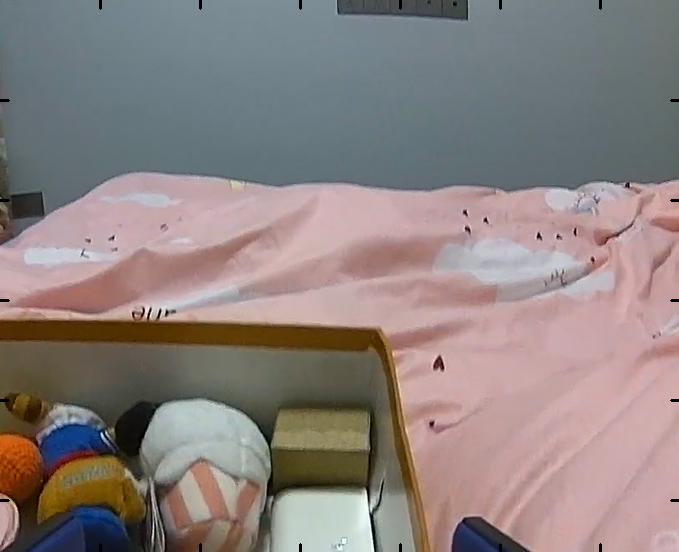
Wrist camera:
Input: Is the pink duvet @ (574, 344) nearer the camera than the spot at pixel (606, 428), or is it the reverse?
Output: spot at pixel (606, 428)
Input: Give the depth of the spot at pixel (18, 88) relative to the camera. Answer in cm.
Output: 196.0
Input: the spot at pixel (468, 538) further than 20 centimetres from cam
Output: no
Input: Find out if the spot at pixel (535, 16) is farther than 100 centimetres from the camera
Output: yes
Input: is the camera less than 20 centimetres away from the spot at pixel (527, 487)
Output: no
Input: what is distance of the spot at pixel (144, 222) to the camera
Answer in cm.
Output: 99.5
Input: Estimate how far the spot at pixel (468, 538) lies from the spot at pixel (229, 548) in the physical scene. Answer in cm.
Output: 22.9
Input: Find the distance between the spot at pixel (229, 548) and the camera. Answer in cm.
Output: 30.6
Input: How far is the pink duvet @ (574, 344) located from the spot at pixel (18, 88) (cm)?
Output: 205.8
